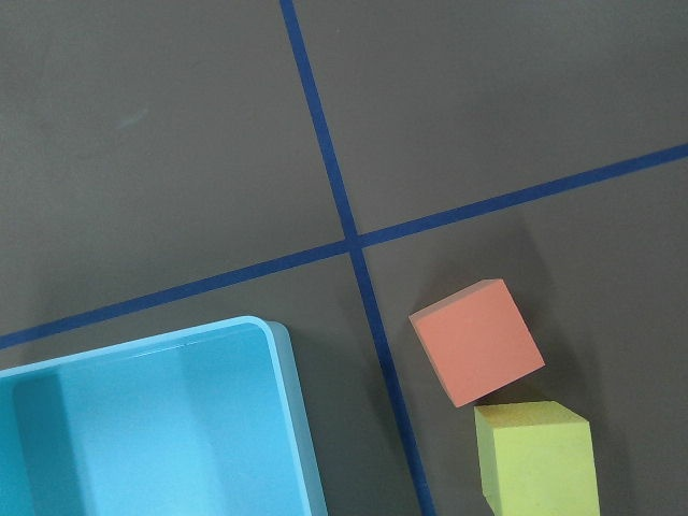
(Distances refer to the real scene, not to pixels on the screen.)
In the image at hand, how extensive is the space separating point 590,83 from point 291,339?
0.297 m

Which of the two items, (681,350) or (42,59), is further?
(42,59)

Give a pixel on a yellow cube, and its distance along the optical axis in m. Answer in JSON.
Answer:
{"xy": [539, 458], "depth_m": 0.307}

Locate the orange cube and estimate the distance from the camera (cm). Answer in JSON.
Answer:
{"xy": [475, 342], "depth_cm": 31.3}

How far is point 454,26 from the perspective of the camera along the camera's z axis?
1.257 ft

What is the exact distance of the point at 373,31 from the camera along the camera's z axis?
386mm

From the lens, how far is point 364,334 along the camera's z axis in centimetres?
37.5

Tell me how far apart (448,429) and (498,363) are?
0.085 meters

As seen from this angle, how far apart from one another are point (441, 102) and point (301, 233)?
0.480 feet

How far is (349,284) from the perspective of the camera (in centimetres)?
37.7

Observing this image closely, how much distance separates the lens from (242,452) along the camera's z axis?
372mm

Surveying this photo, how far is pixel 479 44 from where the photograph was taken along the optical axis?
38.2cm

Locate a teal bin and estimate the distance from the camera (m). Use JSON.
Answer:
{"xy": [151, 429], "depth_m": 0.376}

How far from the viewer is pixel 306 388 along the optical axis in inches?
14.76

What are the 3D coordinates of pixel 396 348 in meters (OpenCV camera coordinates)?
(0.039, 0.066, 0.373)

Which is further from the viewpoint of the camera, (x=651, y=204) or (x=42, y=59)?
(x=42, y=59)

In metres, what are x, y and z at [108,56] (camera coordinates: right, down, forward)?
(-0.187, -0.162, 0.395)

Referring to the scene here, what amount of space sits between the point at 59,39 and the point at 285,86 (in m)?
0.187

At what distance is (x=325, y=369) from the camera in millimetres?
375
